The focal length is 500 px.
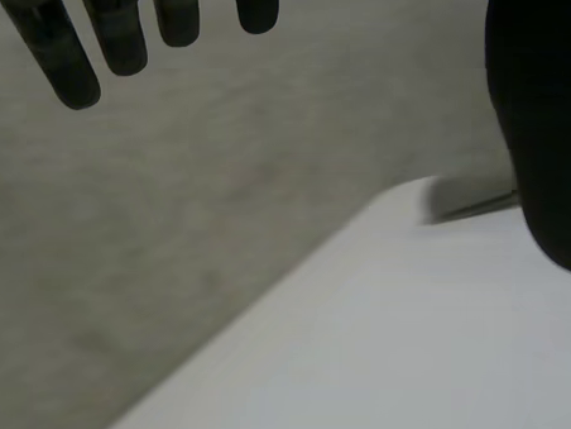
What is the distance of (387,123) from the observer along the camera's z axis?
1.023 meters

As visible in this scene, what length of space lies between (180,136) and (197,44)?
15.6 centimetres

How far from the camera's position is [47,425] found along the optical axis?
1.880ft

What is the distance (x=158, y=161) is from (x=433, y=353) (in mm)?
461

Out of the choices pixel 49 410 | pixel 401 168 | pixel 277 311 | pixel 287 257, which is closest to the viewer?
pixel 49 410

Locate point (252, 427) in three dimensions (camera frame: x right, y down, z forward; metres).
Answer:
(-0.031, 0.196, 0.454)

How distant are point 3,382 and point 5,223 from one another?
0.183m

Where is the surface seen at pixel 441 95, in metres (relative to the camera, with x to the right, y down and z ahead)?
(0.359, -0.274, 1.152)

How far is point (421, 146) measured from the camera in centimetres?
108.1

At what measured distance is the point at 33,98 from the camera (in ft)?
2.016

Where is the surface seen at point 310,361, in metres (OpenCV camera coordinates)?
(0.025, 0.152, 0.513)

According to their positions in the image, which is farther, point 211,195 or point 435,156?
point 435,156

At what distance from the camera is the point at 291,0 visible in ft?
2.975

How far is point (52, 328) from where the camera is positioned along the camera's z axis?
1.941 feet

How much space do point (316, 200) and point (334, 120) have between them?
16.3 cm

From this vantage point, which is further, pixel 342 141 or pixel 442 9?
pixel 442 9

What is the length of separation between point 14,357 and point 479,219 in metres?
0.581

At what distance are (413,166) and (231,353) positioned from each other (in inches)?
23.95

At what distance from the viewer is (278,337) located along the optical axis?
0.607 m

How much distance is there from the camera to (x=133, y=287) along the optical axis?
65.9 centimetres

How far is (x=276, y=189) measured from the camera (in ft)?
2.709

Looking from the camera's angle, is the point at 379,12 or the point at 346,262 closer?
the point at 346,262

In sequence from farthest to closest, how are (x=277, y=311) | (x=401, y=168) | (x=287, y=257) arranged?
(x=401, y=168), (x=287, y=257), (x=277, y=311)
